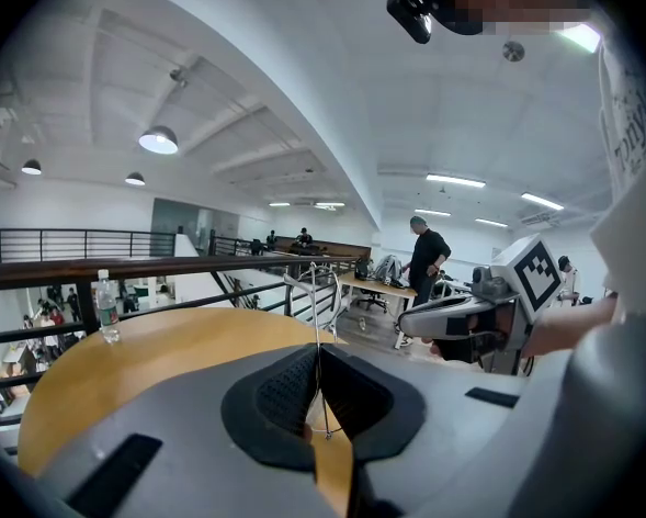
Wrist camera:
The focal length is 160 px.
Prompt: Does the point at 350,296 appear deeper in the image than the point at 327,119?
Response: Yes

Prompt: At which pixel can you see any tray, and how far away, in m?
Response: I'd need a view that shows the tray, and this one doesn't.

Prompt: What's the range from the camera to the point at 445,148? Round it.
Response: 2.8 m

